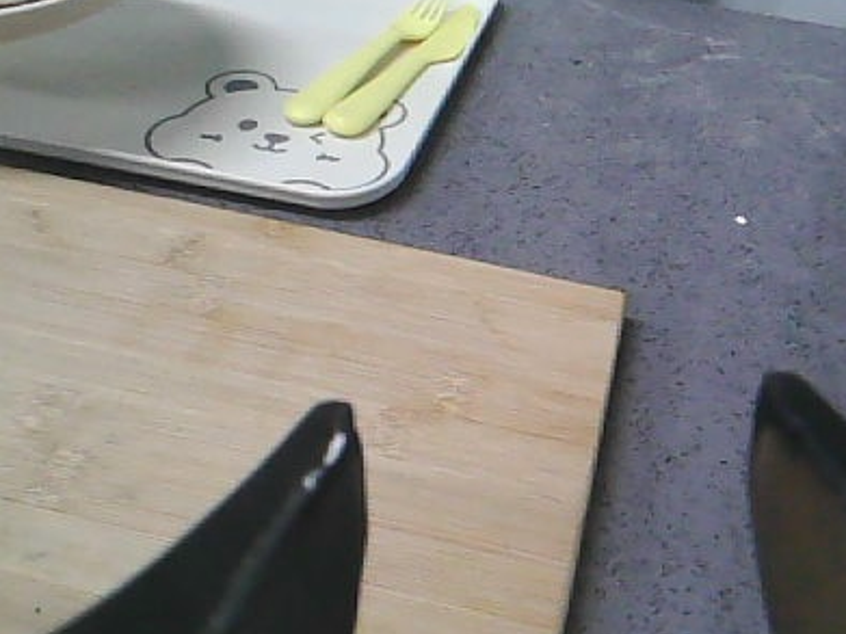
The axial distance from the jaws to the white bowl-plate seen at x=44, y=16 is 318 millimeters.
To be in line with the white bowl-plate, the fingertips should slide 202 millimeters to the left.
